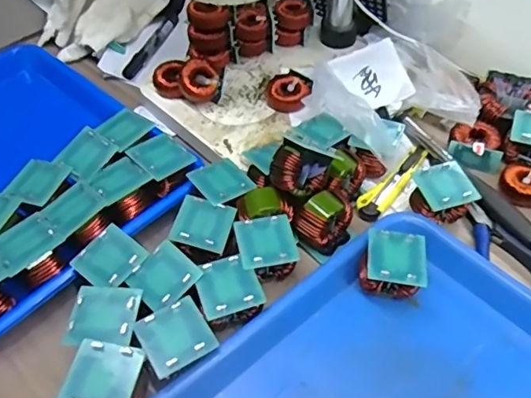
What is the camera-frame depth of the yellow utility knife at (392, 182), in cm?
49.5
